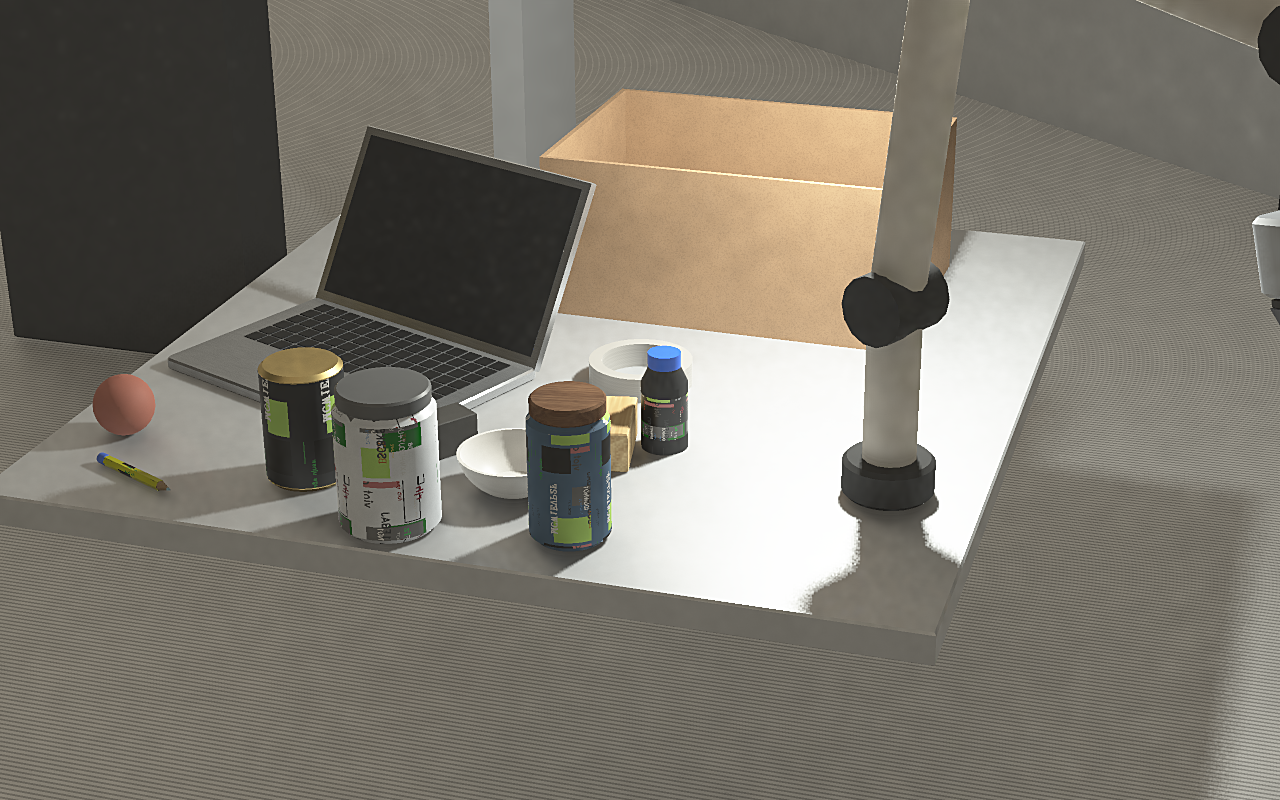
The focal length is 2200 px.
I want the one farther from the camera, pixel (474, 413) or pixel (737, 163). -> Pixel (737, 163)
I want the one farther from the camera, pixel (450, 263) or the can seen at (299, 417). -> Pixel (450, 263)
I want the one farther from the camera, the jar seen at (386, 455) or pixel (1063, 597). -> Pixel (1063, 597)
Out of pixel (510, 248) and pixel (266, 513), which one is the farther away? -> Pixel (510, 248)
